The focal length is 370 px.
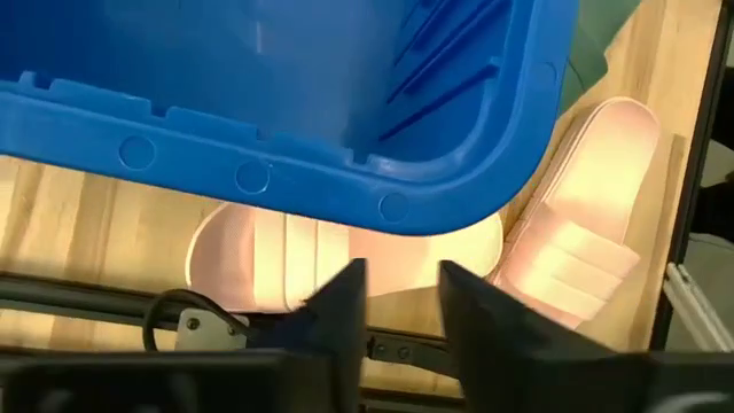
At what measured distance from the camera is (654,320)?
0.384 meters

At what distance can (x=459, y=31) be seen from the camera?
0.166 metres

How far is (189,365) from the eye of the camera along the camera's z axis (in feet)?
0.113

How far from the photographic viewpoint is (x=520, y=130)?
0.113 m

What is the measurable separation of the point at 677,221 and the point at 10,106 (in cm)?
49.5

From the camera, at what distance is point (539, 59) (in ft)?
0.382

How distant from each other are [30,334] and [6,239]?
0.243 feet

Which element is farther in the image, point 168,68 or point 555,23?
point 168,68

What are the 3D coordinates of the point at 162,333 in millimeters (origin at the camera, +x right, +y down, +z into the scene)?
(-158, 94, 279)

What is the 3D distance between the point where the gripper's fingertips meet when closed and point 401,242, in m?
0.184

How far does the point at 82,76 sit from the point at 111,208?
9.7cm

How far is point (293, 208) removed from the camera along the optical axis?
3.89 inches

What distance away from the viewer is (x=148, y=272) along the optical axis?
0.959ft

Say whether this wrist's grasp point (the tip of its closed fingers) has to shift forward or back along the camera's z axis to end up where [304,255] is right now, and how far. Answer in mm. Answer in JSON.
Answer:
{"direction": "forward", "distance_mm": 149}

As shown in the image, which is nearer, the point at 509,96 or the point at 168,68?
the point at 509,96

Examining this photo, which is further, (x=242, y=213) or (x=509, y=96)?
(x=242, y=213)

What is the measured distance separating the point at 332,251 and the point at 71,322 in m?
0.213

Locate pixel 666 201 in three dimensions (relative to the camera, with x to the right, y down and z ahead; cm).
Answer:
(30.1, -0.9, 37.3)

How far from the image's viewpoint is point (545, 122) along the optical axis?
0.380ft

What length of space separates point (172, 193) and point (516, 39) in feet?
0.884

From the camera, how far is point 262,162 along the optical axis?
0.315 feet

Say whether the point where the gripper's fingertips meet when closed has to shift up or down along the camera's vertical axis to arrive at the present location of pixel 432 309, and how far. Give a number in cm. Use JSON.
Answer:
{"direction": "down", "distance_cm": 7.0}

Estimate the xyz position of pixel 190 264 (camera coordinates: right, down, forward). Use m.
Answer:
(-0.130, 0.040, 0.269)

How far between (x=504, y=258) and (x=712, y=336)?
20.9cm

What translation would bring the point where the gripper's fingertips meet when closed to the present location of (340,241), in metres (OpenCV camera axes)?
(-0.031, 0.003, 0.148)
